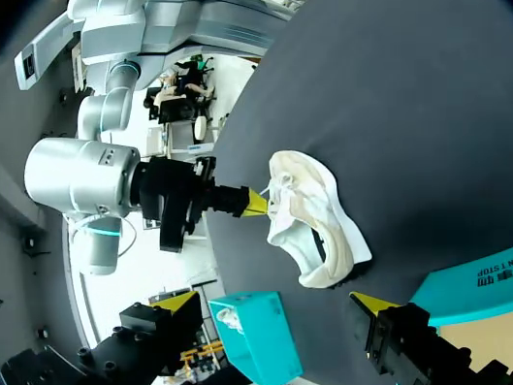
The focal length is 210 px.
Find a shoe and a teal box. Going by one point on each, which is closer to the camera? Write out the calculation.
Shoe: at (297, 233), depth ≈ 35.6 cm
Teal box: at (262, 351), depth ≈ 48.5 cm
Depths: 35.6 < 48.5
Answer: shoe
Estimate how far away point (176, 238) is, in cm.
20.4
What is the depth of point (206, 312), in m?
2.923
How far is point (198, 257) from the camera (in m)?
3.150
